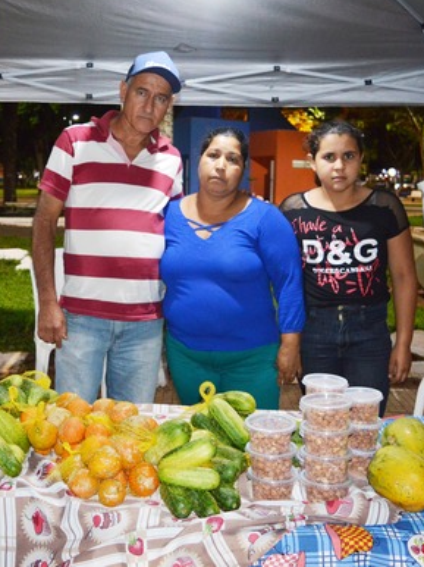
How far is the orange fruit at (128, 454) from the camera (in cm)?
185.2
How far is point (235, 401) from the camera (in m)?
2.135
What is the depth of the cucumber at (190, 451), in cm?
175.5
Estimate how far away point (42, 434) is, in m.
1.992
